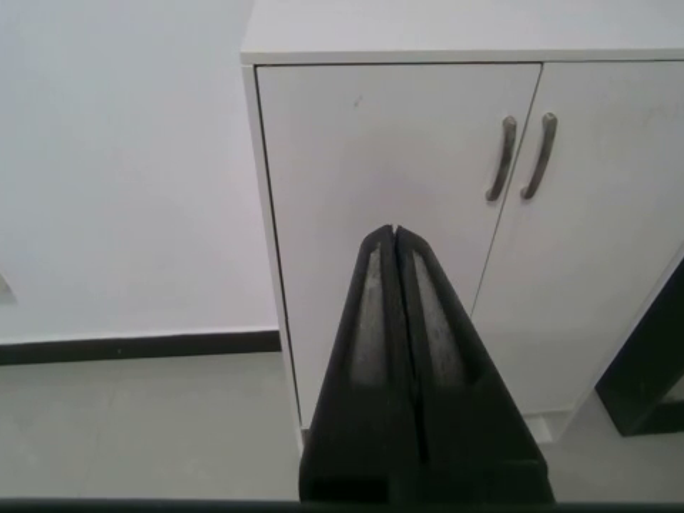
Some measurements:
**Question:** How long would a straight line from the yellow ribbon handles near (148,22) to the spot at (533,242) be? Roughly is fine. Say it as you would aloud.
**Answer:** Not in the image

